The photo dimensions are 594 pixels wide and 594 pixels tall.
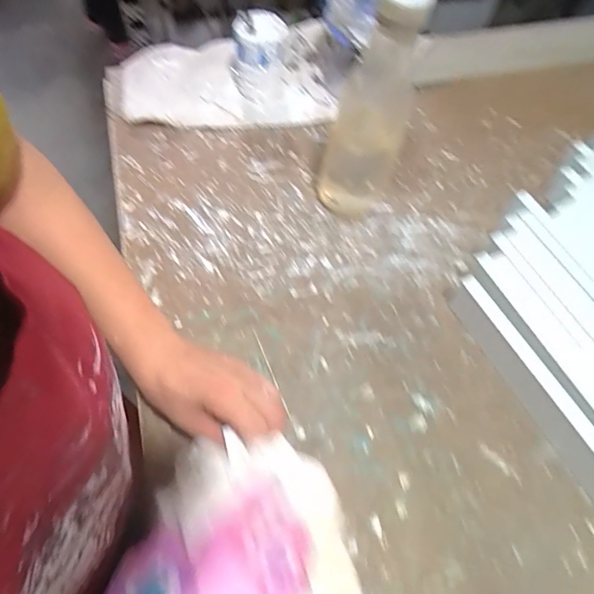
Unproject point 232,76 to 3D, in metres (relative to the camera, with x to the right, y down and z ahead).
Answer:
(-0.102, -0.346, 0.639)

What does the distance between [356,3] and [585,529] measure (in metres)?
0.64

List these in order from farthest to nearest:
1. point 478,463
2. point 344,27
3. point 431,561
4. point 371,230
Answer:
point 344,27
point 371,230
point 478,463
point 431,561

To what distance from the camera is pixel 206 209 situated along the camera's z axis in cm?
49.4

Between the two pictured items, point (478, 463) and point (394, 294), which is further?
point (394, 294)

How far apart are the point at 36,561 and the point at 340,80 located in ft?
2.19

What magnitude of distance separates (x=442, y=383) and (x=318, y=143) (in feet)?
1.16

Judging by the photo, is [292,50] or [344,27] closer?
[344,27]

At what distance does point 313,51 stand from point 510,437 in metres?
0.62

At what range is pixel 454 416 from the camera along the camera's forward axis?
39.1 cm

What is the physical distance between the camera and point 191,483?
244mm

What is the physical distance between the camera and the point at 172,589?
20.1 centimetres

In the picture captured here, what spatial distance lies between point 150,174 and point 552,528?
55.7 cm

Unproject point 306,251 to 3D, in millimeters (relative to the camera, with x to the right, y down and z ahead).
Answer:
(11, -52, 475)

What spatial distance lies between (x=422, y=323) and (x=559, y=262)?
15.8cm

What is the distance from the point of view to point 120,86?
23.60 inches

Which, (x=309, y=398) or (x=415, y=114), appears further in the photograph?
(x=415, y=114)

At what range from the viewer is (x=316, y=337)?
422mm

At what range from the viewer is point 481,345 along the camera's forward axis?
1.374 ft

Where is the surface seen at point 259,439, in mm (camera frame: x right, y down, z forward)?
(-27, 101, 292)

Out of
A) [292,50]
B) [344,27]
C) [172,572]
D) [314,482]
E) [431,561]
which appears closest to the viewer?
[172,572]

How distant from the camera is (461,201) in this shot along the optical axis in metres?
0.53

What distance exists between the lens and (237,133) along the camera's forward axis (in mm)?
569
